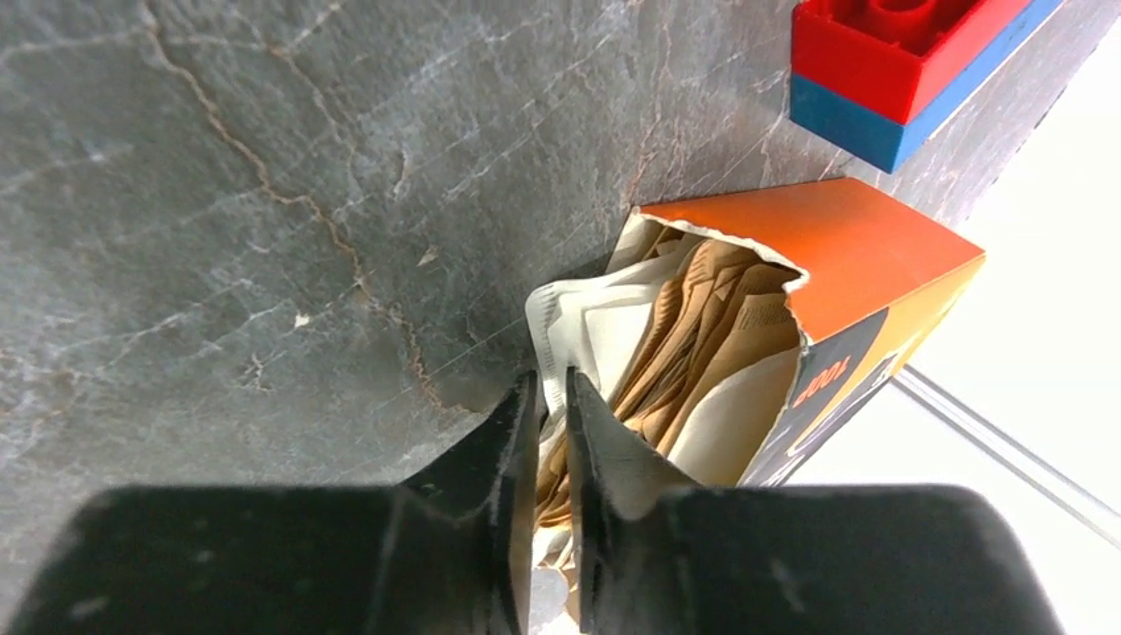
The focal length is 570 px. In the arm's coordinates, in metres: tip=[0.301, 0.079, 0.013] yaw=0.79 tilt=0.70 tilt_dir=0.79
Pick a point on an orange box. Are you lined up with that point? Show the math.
Orange box: pixel (885, 265)
Where the gripper would land if it went straight down: (533, 365)
Error right in the picture ≈ 0.087 m
Error up in the picture ≈ 0.016 m
Picture right, in the arm's axes = (cos(yaw), sin(yaw)) = (cos(0.79), sin(0.79)) = (0.704, 0.710)
Picture up, in the arm's axes = (-sin(yaw), cos(yaw)) = (-0.710, 0.704)
Move = error right × picture right + error up × picture up = 0.087 × (0.704, 0.710) + 0.016 × (-0.710, 0.704) = (0.050, 0.073) m
New position = tip + move = (0.301, 0.079) + (0.050, 0.073) = (0.351, 0.152) m
Distance to move = √(0.050² + 0.073²) = 0.088 m
Lined up (within 0.02 m)? 0.088 ≥ 0.02, so no
